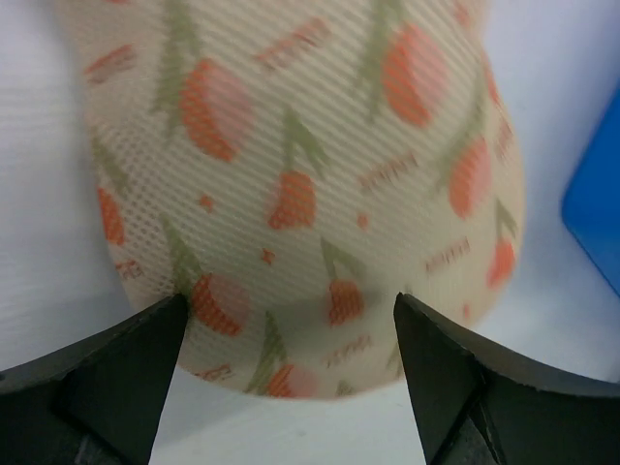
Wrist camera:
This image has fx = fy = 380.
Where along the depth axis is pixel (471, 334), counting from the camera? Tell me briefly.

10.0 cm, roughly.

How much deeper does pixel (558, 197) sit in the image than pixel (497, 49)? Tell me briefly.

Roughly 7.0 cm.

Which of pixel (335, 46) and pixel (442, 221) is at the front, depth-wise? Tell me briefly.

Pixel (335, 46) is closer.

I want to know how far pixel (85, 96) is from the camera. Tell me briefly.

The depth is 12.8 cm.

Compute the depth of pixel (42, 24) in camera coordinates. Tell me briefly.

12.9 cm, roughly.

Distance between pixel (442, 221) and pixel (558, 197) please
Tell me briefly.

Approximately 21.1 cm.

